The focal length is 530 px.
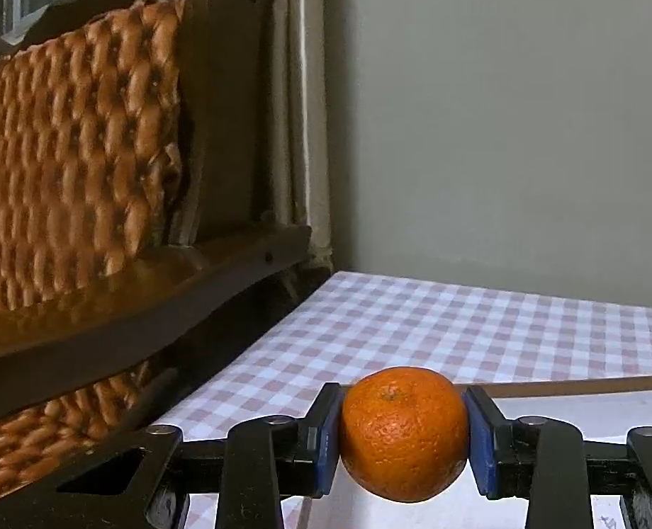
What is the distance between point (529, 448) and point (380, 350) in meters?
0.357

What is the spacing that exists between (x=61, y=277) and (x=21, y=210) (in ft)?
0.489

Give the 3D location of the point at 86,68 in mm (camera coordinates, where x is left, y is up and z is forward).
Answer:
(309, 243, 590)

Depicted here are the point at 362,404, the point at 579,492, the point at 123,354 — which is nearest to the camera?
the point at 579,492

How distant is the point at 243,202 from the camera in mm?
603

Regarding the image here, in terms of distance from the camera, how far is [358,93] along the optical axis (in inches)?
24.88

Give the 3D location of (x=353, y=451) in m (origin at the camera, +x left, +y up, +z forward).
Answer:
(-0.006, -0.047, 0.127)

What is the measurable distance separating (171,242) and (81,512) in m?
0.495

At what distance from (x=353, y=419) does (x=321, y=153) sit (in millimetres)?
530

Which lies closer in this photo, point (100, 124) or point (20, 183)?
point (100, 124)

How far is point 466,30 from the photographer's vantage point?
545mm

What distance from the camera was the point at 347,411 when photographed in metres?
0.133

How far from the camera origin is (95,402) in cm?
58.8

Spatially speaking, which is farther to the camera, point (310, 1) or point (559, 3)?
point (310, 1)

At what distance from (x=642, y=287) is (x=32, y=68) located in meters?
0.874

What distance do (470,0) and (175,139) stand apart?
359mm

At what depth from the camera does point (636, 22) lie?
0.450 meters

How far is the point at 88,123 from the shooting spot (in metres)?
0.582

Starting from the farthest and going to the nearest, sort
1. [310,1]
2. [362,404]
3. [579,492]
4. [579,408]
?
[310,1] → [579,408] → [362,404] → [579,492]

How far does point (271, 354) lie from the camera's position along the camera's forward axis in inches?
18.11

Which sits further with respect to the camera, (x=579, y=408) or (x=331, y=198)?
(x=331, y=198)

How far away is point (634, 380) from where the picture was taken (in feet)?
0.969

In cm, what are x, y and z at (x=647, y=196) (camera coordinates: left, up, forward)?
(-34.7, 7.6, 49.9)
